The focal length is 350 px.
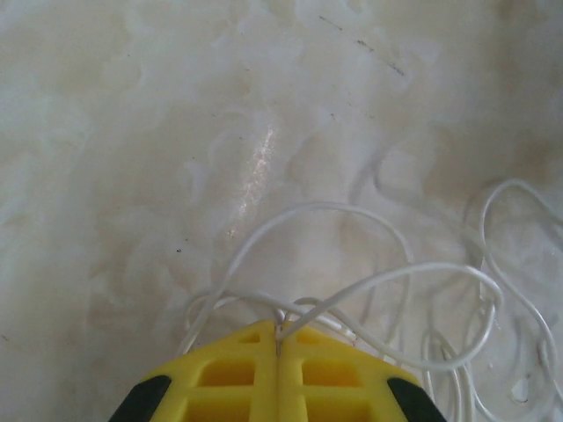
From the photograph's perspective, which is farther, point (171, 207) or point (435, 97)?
point (435, 97)

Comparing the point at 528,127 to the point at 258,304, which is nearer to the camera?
the point at 258,304

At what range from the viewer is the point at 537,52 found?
0.144m

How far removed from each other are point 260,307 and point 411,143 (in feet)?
0.255

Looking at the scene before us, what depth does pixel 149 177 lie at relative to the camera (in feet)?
0.338

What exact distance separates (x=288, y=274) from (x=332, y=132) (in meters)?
0.050

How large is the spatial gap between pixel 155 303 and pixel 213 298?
0.053 ft

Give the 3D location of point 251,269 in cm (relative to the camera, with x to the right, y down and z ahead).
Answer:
(-0.7, 1.7, 10.5)

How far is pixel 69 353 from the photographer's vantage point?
0.300ft

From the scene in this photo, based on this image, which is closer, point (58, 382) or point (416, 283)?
point (58, 382)

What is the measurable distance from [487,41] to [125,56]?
0.139 metres

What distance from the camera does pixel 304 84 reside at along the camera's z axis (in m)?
0.119

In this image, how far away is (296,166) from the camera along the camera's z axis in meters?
0.113

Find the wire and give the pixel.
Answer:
(422, 268)

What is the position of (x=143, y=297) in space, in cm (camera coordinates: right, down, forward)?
(-3.7, 2.4, 9.7)

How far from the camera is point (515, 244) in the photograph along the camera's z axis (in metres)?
0.126

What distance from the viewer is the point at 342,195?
11.5 centimetres

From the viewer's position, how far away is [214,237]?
0.342 feet
